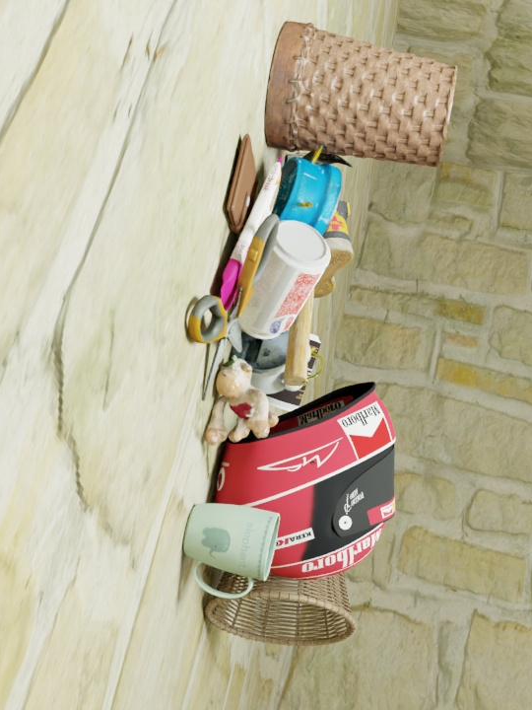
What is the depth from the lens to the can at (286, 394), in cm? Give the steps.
Opposite edges: (318, 337), (277, 412)
Real size across the view ≈ 14.0 cm
Size in pixels = sqrt((318 - 277)^2 + (412 - 337)^2) = 85 px
Focal length ≈ 900 px
Distance from the camera = focal length * real size / size in pixels = 900 * 14.0 / 85 = 148.2 cm
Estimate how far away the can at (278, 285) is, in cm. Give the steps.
Opposite edges: (303, 222), (267, 339)
Real size across the view ≈ 14.3 cm
Size in pixels = sqrt((303 - 267)^2 + (339 - 222)^2) = 122 px
Distance from the camera = focal length * real size / size in pixels = 900 * 14.3 / 122 = 105.5 cm
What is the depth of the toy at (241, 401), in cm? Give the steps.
Opposite edges: (234, 357), (235, 442)
Real size across the view ≈ 10.2 cm
Size in pixels = sqrt((235 - 234)^2 + (442 - 357)^2) = 85 px
Distance from the camera = focal length * real size / size in pixels = 900 * 10.2 / 85 = 108.0 cm
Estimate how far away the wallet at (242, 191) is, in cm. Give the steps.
Opposite edges: (250, 139), (229, 230)
Real size across the view ≈ 10.3 cm
Size in pixels = sqrt((250 - 229)^2 + (230 - 139)^2) = 93 px
Distance from the camera = focal length * real size / size in pixels = 900 * 10.3 / 93 = 99.7 cm
